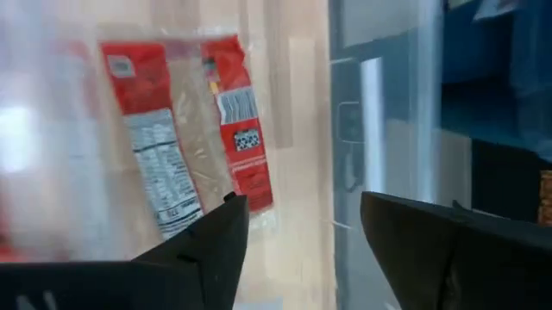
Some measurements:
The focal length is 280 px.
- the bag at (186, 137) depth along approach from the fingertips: 5 inches
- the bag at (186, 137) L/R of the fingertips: Left
